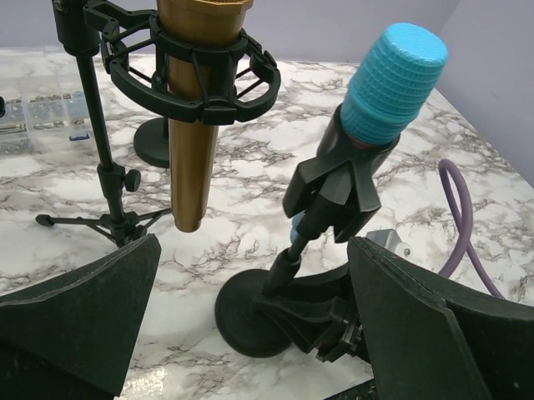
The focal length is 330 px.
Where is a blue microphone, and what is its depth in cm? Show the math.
Location: (395, 78)
Endpoints: (358, 68), (422, 107)
Apparent size = sqrt((422 - 358)**2 + (107 - 68)**2) = 75 px
Actual size ~ 4.1 cm
Depth = focal length * actual size / apparent size = 330 * 4.1 / 75 = 18.0 cm
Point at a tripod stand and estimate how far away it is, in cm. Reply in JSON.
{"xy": [80, 39], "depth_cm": 20.1}
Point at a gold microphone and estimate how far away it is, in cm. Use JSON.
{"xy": [201, 22], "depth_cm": 15.2}
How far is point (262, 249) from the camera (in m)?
0.471
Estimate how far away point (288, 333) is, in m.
0.348
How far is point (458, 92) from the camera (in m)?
0.913
